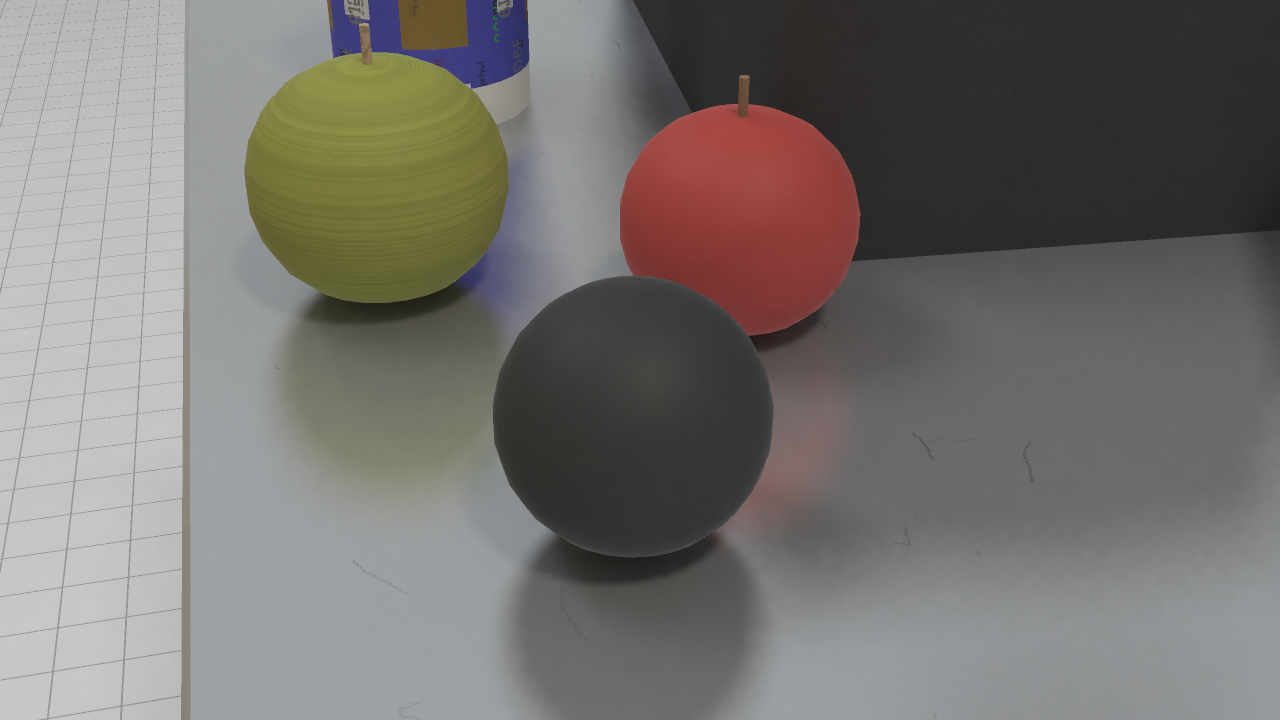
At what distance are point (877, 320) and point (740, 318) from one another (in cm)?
4.8

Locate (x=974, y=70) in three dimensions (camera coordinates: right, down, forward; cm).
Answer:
(9.0, -7.8, 40.1)

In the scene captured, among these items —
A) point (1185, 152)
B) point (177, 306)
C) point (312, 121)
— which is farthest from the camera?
point (177, 306)

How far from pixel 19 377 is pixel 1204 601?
1.58 meters

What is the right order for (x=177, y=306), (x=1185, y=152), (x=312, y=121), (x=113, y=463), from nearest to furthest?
(x=312, y=121) → (x=1185, y=152) → (x=113, y=463) → (x=177, y=306)

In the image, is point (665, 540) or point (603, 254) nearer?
point (665, 540)

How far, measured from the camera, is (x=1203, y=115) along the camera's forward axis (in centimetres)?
42.0

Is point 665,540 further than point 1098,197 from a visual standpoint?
No

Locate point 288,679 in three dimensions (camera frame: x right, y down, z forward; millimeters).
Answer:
(-65, 59, 276)

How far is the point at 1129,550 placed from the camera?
310mm

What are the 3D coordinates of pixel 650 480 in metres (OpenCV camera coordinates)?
(0.002, 0.022, 0.276)

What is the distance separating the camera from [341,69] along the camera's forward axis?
37.7 cm

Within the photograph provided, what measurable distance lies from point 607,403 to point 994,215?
19.2cm

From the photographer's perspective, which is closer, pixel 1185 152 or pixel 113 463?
pixel 1185 152

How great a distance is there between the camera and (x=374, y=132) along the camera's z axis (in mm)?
364

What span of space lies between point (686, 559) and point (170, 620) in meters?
1.10

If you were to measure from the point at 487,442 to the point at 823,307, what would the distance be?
0.352 ft

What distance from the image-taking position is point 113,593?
52.67 inches

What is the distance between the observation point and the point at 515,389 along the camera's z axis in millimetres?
286

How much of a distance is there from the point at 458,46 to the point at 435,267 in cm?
14.0

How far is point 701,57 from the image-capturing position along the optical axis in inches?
19.72

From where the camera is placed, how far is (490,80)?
1.660 feet

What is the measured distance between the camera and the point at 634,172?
0.37m
